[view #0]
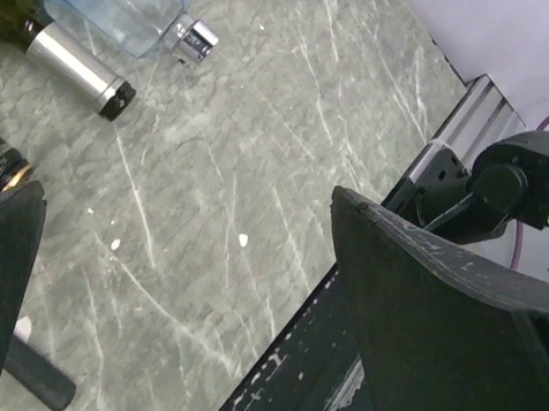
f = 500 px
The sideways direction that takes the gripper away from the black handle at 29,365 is right.
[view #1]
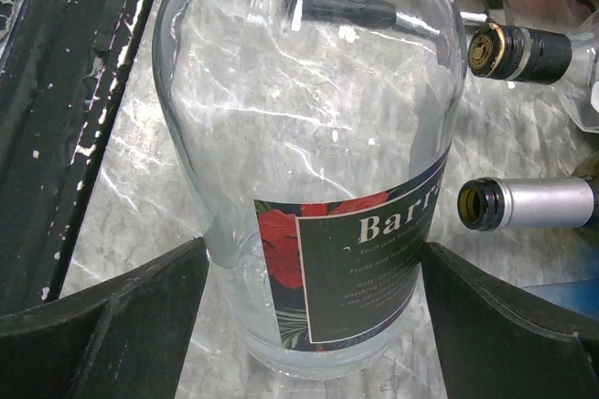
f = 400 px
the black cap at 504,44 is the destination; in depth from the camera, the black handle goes farther
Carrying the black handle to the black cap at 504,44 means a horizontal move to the right in the frame.
